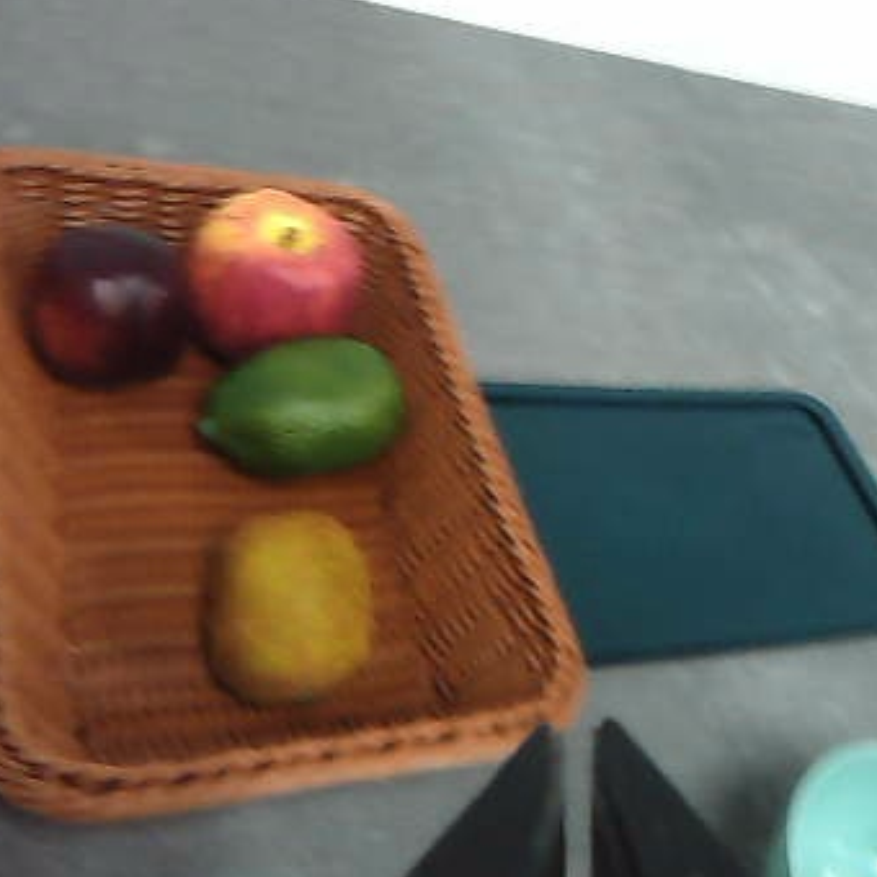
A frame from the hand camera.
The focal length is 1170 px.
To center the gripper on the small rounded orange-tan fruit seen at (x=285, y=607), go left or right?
left
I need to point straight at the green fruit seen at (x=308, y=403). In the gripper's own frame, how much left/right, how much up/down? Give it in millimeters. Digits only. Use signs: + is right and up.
-107, -62
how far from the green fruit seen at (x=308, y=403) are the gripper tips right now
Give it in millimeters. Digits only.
355
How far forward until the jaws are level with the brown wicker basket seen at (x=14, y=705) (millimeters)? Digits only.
184
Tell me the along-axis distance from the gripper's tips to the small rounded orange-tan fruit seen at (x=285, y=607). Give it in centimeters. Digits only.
25.0
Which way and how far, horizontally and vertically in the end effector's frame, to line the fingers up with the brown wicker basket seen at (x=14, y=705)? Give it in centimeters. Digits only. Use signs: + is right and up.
-16.1, -10.6
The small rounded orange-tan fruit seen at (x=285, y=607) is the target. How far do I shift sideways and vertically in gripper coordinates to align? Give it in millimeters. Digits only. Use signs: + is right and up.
-100, -109
